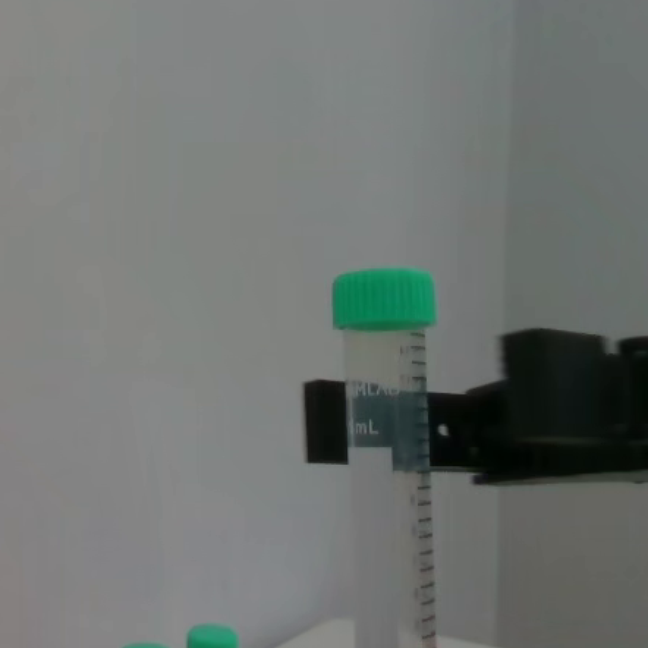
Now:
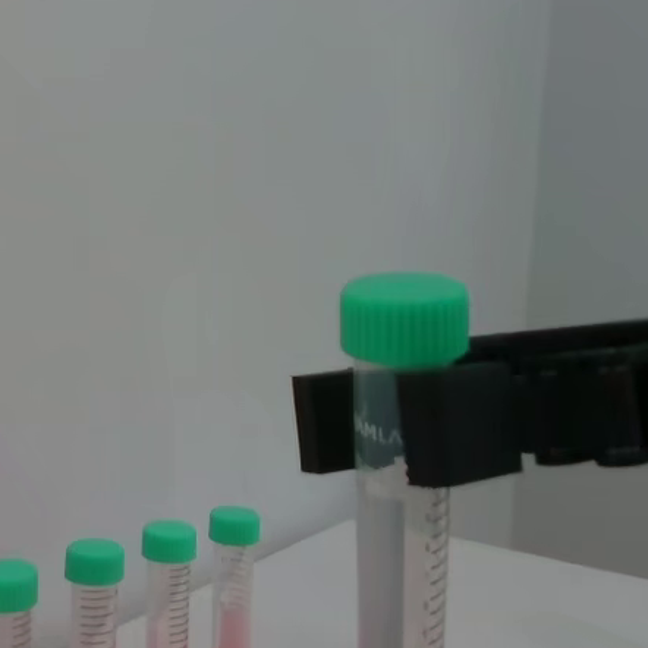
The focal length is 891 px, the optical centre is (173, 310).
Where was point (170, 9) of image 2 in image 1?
[142, 121]
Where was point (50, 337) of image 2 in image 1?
[25, 445]
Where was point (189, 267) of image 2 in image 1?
[165, 368]
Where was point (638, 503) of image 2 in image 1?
[620, 592]
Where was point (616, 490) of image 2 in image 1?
[598, 579]
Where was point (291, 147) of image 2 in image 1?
[262, 247]
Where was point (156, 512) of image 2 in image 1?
[133, 620]
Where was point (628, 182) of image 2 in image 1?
[591, 272]
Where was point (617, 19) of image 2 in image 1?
[573, 117]
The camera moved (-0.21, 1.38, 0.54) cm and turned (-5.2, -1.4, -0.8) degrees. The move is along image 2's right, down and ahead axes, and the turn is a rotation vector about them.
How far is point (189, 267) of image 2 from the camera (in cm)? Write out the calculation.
Same point in image 1: (165, 368)
Lens distortion: small
Corrected for the turn = (165, 368) rotated by (5.2, 1.4, 0.8) degrees = (187, 287)
Shift in y = 287 − 267 = 20 px
Pixels from centre = 287 − 310 = -23 px
Depth = (focal length × move down − pixels from centre × move ahead) ÷ shift = (891 × 1.38 − (-23) × 0.54) ÷ 20 = (1229.58 − (-12.42)) ÷ 20 = 1242 ÷ 20 = 62.1 cm
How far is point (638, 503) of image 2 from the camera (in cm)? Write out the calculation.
Same point in image 1: (620, 592)
Lens distortion: small
Corrected for the turn = (620, 592) rotated by (5.2, 1.4, 0.8) degrees = (633, 514)
Shift in y = 514 − 503 = 11 px
Pixels from centre = 514 − 310 = 204 px
Depth = (focal length × move down − pixels from centre × move ahead) ÷ shift = (891 × 1.38 − 204 × 0.54) ÷ 11 = (1229.58 − 110.16) ÷ 11 = 1119.42 ÷ 11 = 101.8 cm
